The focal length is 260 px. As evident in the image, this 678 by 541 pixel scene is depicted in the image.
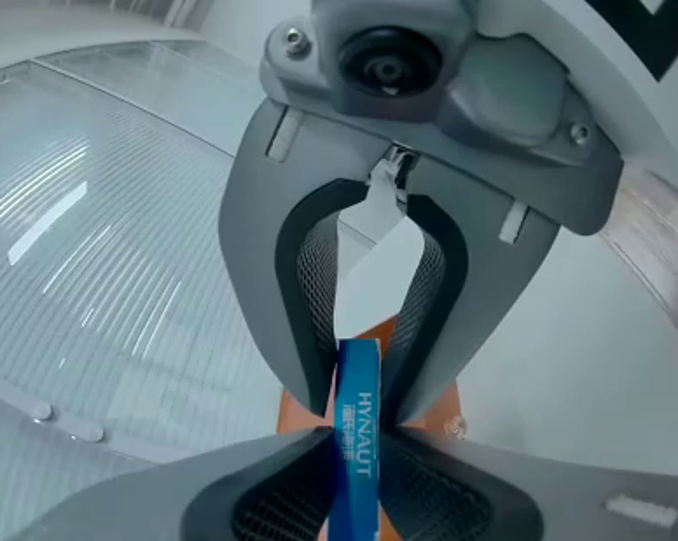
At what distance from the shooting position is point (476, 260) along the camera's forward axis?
0.080 metres

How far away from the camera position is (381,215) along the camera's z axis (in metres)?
1.800

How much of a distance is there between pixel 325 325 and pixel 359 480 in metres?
0.060

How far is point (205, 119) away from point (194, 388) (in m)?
1.279

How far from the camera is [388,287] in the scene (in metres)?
0.443

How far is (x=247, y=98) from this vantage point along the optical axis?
166.9 centimetres

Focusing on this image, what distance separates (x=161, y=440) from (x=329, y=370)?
462 mm

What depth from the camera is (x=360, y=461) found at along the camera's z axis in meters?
0.075

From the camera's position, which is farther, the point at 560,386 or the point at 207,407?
the point at 207,407

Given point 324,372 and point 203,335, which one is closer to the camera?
point 324,372

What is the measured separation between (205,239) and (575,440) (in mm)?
842

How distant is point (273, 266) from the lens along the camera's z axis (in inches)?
3.18

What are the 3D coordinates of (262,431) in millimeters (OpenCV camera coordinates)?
(-158, 325, 463)

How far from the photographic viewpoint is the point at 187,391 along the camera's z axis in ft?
1.421

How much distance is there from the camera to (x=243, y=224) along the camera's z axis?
9.3 cm

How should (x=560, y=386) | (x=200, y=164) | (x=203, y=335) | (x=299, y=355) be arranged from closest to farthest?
(x=299, y=355), (x=560, y=386), (x=203, y=335), (x=200, y=164)

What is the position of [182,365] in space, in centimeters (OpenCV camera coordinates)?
(-31.6, 18.4, 46.2)

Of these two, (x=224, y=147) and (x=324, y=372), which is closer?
(x=324, y=372)

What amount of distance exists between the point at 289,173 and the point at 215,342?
0.554 m

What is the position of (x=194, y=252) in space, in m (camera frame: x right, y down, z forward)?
(-0.388, -0.056, 0.667)

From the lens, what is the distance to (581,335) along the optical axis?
165 millimetres

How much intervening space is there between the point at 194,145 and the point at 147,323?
848mm

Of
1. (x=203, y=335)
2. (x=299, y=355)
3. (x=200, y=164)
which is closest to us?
(x=299, y=355)
